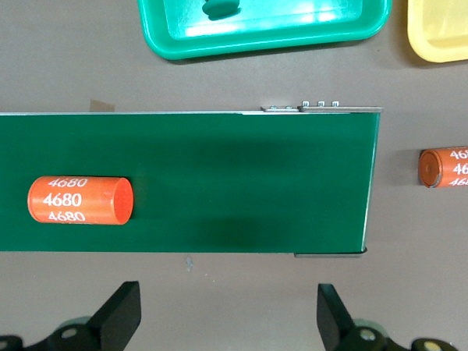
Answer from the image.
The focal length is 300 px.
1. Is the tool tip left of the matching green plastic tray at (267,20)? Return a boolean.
true
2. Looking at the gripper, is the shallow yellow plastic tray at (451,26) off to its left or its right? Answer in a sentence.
To grasp the shallow yellow plastic tray at (451,26), the jaws have to slide right.
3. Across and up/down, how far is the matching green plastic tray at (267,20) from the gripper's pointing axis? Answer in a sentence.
The sideways and vertical offset from the gripper's axis to the matching green plastic tray at (267,20) is 1.2 in right and 8.4 in up.
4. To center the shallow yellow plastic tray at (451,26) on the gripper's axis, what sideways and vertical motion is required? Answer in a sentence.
To line the gripper up with the shallow yellow plastic tray at (451,26) in its own frame, it should move 9.0 in right and 8.2 in up.
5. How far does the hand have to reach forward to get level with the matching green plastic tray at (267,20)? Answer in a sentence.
The along-axis distance from the fingertips to the matching green plastic tray at (267,20) works out to 7.3 in.
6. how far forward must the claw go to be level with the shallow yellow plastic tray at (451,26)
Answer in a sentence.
Ignoring sideways offset, the shallow yellow plastic tray at (451,26) is ahead of the fingertips along the approach axis by 7.1 in.
